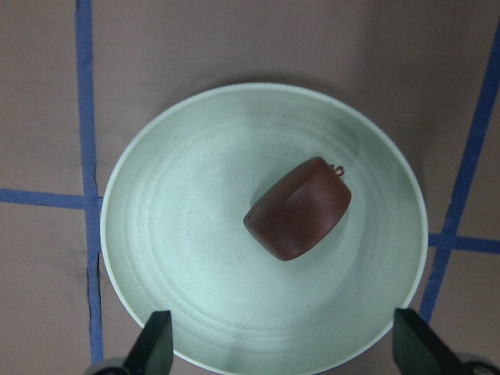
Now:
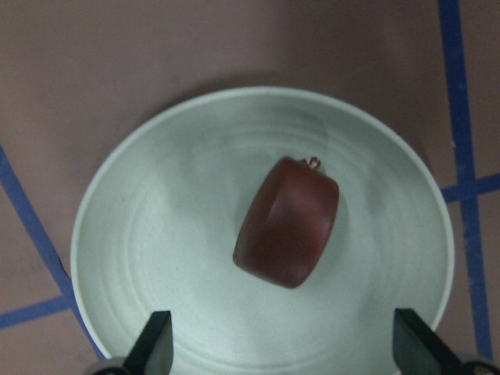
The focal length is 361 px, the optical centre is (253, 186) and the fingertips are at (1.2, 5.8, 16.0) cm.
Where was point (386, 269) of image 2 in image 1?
[357, 279]
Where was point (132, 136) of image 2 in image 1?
[207, 93]
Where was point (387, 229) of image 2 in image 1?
[372, 247]
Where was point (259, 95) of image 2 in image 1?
[323, 102]
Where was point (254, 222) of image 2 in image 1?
[276, 196]
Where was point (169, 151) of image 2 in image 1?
[229, 115]
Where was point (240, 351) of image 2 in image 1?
[209, 301]
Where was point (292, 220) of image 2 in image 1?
[308, 206]
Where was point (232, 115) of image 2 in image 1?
[291, 108]
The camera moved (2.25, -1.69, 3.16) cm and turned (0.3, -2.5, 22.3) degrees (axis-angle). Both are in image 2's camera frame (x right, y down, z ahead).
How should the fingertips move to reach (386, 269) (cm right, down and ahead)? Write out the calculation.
Match in image 1: (357, 279)
Lens distortion: small
Corrected for the turn = (357, 279) rotated by (-0.3, 2.5, -22.3) degrees = (403, 232)
Parallax in y = 232 - 269 = -37 px
Pixels from centre = 232 - 186 = 46 px
Depth = (focal length × move down - pixels from centre × move ahead) / parallax = (361 × (-1.69) - 46 × 3.16) / (-37) = (-610.09 - 145.36) / (-37) = -755.45 / (-37) = 20.4 cm
Right of the camera = (x - centre x) × depth / focal length = (386 - 253) × 20.4 / 361 = 7.5 cm
Down from the camera = (y - centre y) × depth / focal length = (269 - 186) × 20.4 / 361 = 4.7 cm
From the fingertips = (right, down, depth) - fingertips = (7.5, 4.7, 20.4) - (1.2, 5.8, 16.0) = (6.3, -1.1, 4.4) cm
Between the fingers? no
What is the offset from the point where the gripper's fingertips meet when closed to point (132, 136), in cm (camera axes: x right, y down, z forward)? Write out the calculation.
Match in image 1: (207, 93)
Lens distortion: small
Corrected for the turn = (207, 93) rotated by (-0.3, 2.5, -22.3) degrees = (191, 117)
Parallax in x = 191 - 132 = 59 px
Pixels from centre = 191 - 253 = -62 px
Depth = (focal length × move right - pixels from centre × move ahead) / parallax = (361 × 2.25 - (-62) × 3.16) / 59 = (812.25 - (-195.92)) / 59 = 1008.17 / 59 = 17.1 cm
Right of the camera = (x - centre x) × depth / focal length = (132 - 253) × 17.1 / 361 = -5.7 cm
Down from the camera = (y - centre y) × depth / focal length = (136 - 186) × 17.1 / 361 = -2.4 cm
From the fingertips = (right, down, depth) - fingertips = (-5.7, -2.4, 17.1) - (1.2, 5.8, 16.0) = (-6.9, -8.2, 1.1) cm
Between the fingers? no
